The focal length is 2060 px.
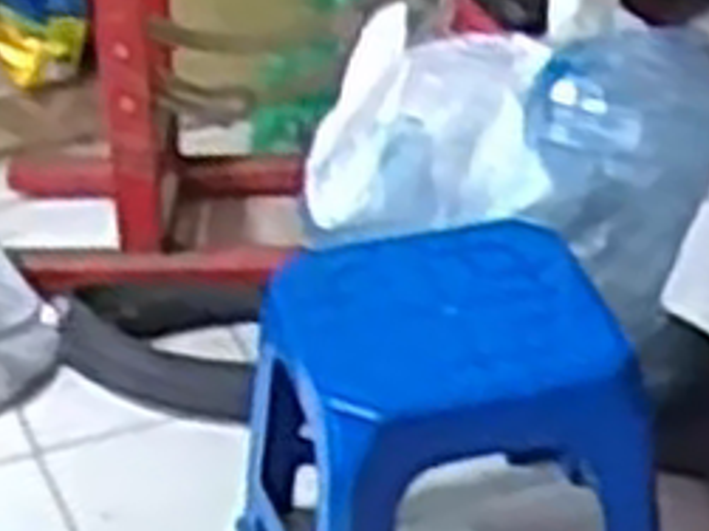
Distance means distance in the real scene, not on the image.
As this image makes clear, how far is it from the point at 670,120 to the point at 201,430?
44.9 centimetres

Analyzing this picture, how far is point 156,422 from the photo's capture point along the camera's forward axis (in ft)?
5.377

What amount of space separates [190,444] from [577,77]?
0.419 metres

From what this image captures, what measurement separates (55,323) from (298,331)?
1.186 feet

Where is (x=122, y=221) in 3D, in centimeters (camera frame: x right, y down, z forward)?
(-18.9, -3.5, 171.3)

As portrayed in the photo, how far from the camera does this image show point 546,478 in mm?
1527

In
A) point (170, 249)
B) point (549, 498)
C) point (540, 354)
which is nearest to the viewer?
point (540, 354)

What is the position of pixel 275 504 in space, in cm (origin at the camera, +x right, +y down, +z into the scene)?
(-5.6, 17.0, 147.0)

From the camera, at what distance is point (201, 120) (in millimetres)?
1844

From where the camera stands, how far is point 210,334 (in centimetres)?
173.1

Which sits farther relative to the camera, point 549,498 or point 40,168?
point 40,168

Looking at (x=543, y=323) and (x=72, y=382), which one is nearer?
(x=543, y=323)

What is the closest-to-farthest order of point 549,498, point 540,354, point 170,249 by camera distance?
point 540,354 < point 549,498 < point 170,249

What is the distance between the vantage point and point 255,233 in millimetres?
1873

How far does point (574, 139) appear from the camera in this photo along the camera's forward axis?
1.482 m

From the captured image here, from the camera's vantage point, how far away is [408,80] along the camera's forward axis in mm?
1480

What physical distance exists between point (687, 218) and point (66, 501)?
0.502 meters

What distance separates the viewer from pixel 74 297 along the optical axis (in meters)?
1.700

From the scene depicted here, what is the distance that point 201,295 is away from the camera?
174.8 cm

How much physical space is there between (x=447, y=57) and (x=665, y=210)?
19.2cm

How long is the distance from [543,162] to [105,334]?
42.8cm

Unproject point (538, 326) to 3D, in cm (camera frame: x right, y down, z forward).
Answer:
(12.2, 4.0, 136.5)

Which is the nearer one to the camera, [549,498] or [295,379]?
[295,379]
